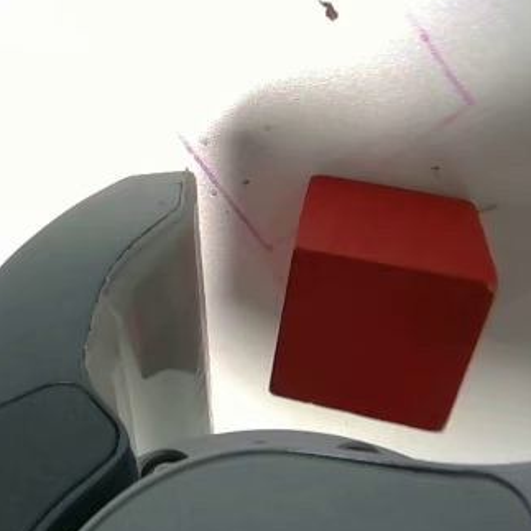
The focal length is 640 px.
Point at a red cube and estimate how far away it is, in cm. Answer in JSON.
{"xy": [383, 304], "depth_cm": 13.1}
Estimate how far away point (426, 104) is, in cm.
14.9
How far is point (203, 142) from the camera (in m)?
0.168
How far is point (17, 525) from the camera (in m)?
0.061
